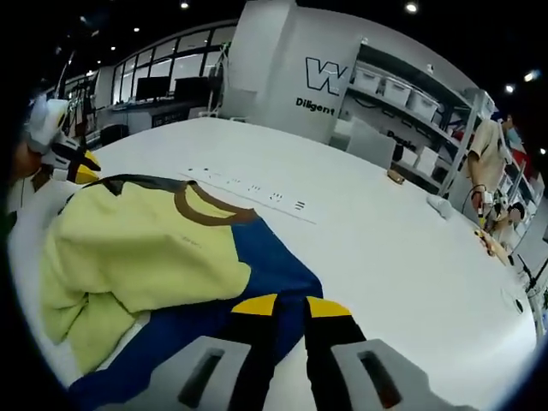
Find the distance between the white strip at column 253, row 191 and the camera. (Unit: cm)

30.6

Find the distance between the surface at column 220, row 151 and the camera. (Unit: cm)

43.4

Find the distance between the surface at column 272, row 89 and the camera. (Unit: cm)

204.3

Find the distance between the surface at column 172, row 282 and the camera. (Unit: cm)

11.1

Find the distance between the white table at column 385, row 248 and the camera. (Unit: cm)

25.9

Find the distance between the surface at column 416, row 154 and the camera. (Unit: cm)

153.3

